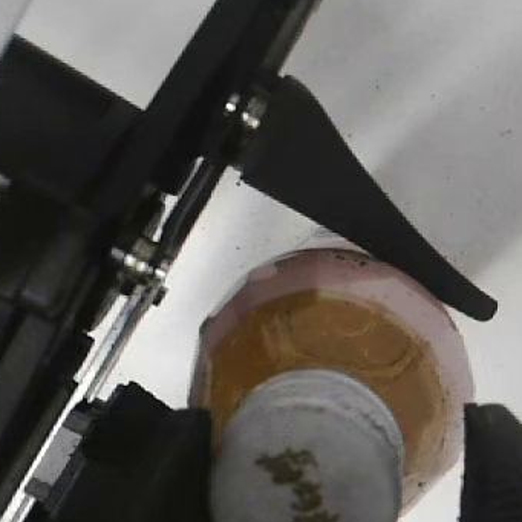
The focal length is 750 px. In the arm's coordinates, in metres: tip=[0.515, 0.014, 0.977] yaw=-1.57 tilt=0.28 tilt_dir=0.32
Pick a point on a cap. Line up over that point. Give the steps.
Cap: pixel (305, 479)
Going straight down, the gripper lands at: (340, 464)
Error right in the image ≈ -0.005 m
Error up in the image ≈ 0.003 m
Image right, in the arm's axes = (cos(yaw), sin(yaw)) = (cos(-1.57), sin(-1.57)) = (0.001, -1.000)
Image up, in the arm's axes = (-sin(yaw), cos(yaw)) = (1.000, 0.001)
Move = error right · image right + error up · image up = -0.005 · (0.001, -1.000) + 0.003 · (1.000, 0.001) = (0.003, 0.005) m
New position = tip + move = (0.515, 0.014) + (0.003, 0.005) = (0.518, 0.019) m
Distance to move = √(0.003² + 0.005²) = 0.006 m
Lined up before moving (within 0.02 m)? 0.006 < 0.02, so yes
